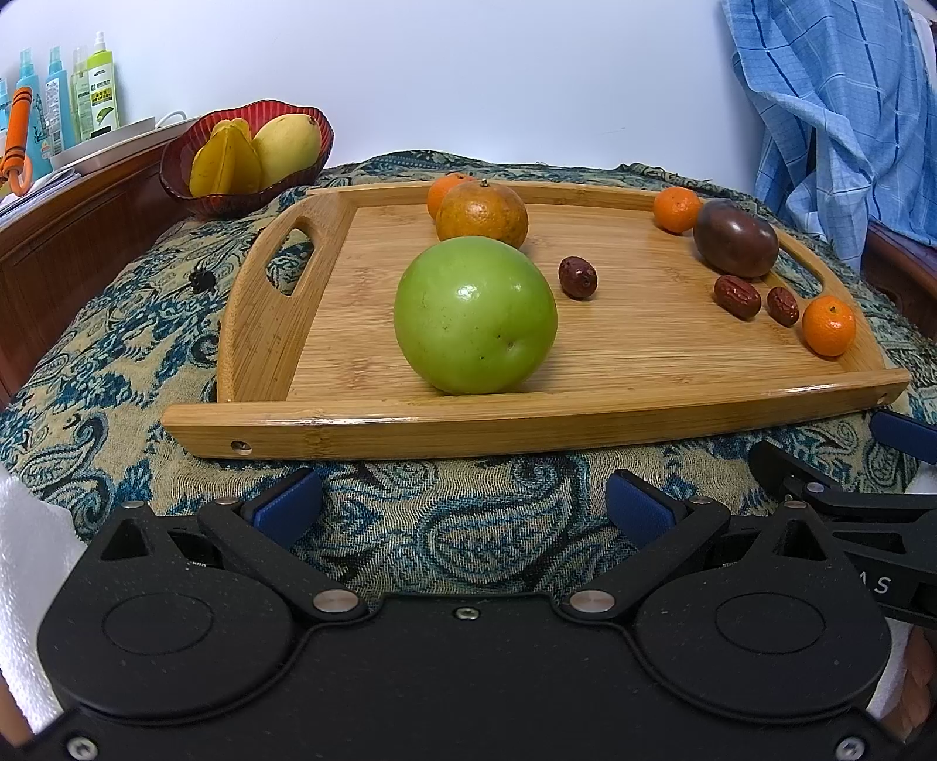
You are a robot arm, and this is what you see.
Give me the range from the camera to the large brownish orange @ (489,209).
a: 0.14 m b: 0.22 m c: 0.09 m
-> b
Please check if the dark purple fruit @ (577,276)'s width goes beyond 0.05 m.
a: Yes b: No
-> b
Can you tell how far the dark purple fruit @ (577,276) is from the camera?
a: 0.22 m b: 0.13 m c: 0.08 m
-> a
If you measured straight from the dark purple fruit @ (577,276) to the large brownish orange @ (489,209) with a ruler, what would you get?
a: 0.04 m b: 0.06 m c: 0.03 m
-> b
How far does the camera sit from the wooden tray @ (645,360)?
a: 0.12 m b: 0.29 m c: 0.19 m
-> c
